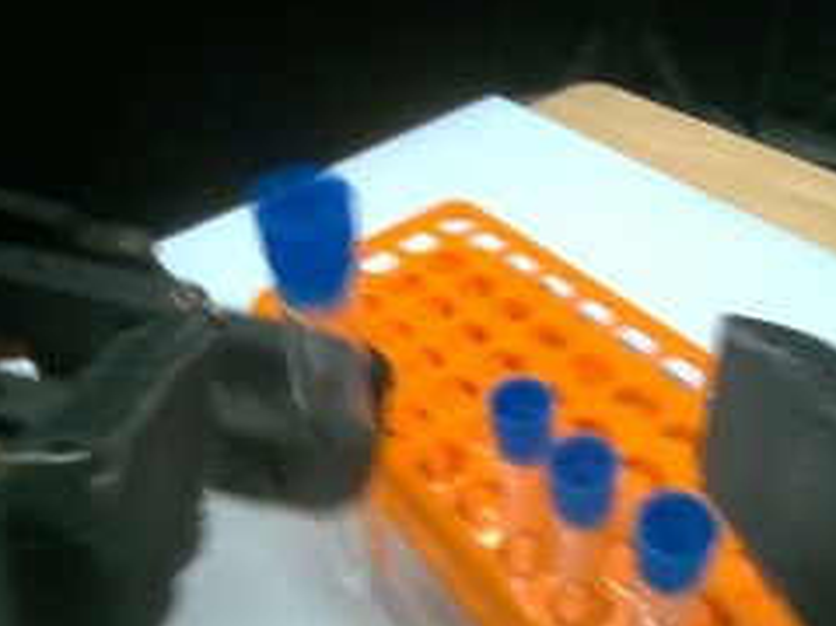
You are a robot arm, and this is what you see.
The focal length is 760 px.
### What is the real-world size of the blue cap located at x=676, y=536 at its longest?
0.021 meters

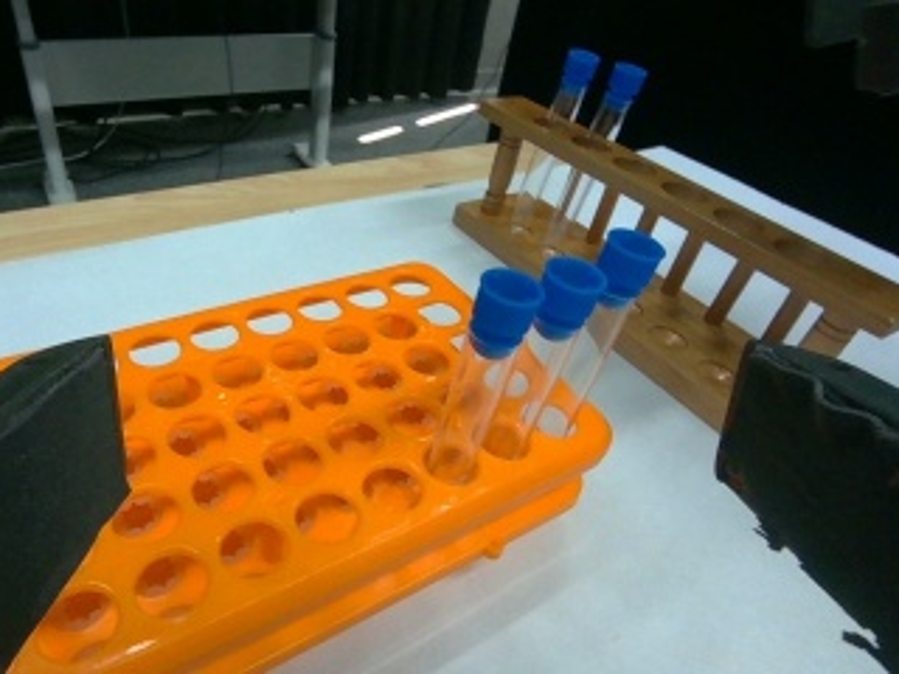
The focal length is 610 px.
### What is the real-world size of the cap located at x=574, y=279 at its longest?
0.021 meters

